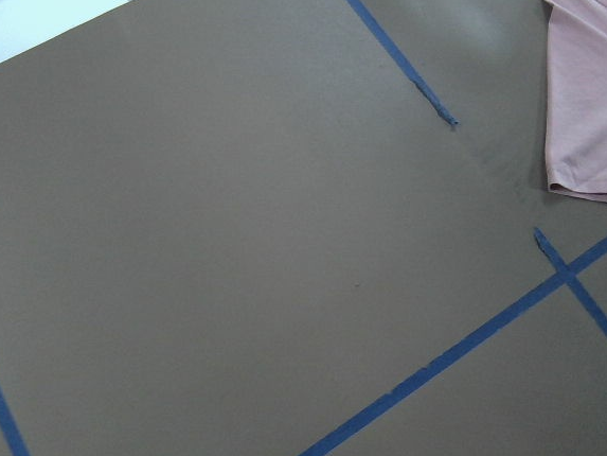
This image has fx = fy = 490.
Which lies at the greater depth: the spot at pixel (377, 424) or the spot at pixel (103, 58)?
The spot at pixel (103, 58).

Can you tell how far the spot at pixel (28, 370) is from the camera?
Approximately 13.7 inches.

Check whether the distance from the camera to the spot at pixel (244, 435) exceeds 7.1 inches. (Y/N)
Y.

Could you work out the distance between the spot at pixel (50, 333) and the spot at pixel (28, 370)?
Approximately 1.1 inches.

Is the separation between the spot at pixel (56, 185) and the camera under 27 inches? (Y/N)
Y.

